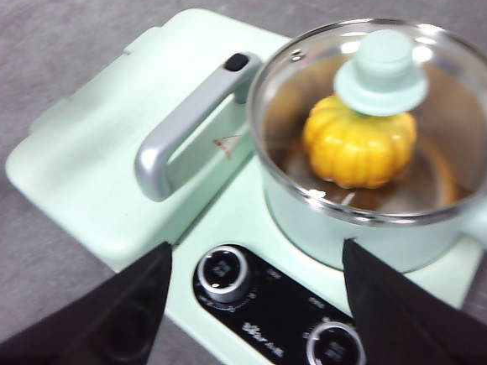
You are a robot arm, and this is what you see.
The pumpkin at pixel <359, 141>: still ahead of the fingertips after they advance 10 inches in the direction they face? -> No
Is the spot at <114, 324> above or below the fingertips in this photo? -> Below
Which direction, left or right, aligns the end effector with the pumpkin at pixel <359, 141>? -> right
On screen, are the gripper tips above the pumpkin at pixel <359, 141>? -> No
